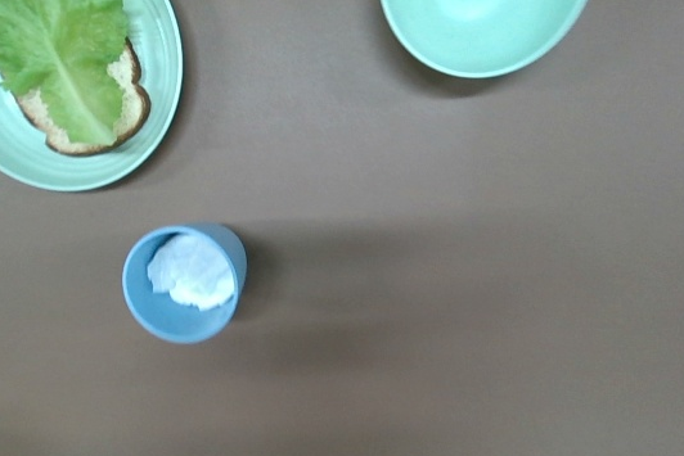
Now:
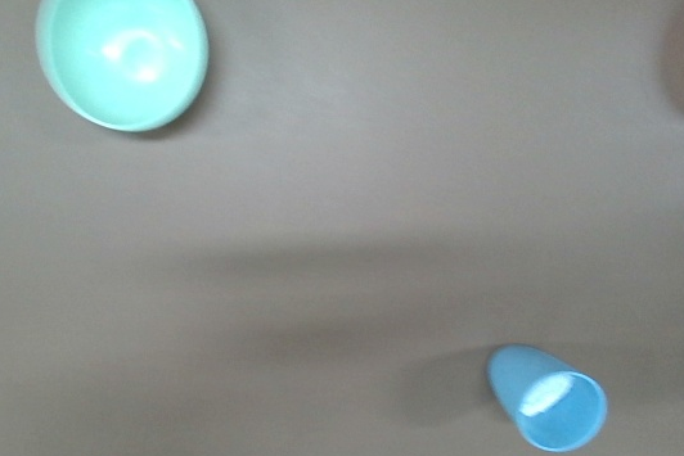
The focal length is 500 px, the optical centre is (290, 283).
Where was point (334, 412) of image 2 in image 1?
[663, 431]
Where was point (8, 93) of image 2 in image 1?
[295, 45]
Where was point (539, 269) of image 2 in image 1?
out of view
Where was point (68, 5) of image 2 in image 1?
out of view
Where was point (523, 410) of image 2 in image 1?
out of view
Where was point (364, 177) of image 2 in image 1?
out of view
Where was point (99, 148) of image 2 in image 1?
[401, 109]
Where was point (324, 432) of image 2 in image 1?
[647, 454]
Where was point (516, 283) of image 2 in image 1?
out of view
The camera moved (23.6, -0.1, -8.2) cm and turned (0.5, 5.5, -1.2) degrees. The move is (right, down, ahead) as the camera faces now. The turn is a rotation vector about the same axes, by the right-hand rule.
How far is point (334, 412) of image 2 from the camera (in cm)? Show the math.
Same point in image 1: (663, 431)
Lens distortion: small
Without the rotation = (663, 431) rotated by (-0.5, -5.5, 1.2) degrees = (591, 433)
Shift in x = 591 − 334 = 257 px
Pixels from centre = 591 − 290 = 301 px
Depth = (focal length × move right − pixels from centre × move ahead) / shift = (500 × 23.6 − 301 × (-8.2)) / 257 = (11800 − (-2468.2)) / 257 = 14268.2 / 257 = 55.5 cm
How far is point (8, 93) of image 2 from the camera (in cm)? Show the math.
Same point in image 1: (295, 45)
Lens distortion: small
Without the rotation = (295, 45) rotated by (-0.5, -5.5, 1.2) degrees = (252, 49)
Shift in x = 252 − 8 = 244 px
Pixels from centre = 252 − 290 = -38 px
Depth = (focal length × move right − pixels from centre × move ahead) / shift = (500 × 23.6 − (-38) × (-8.2)) / 244 = (11800 − 311.6) / 244 = 11488.4 / 244 = 47.1 cm
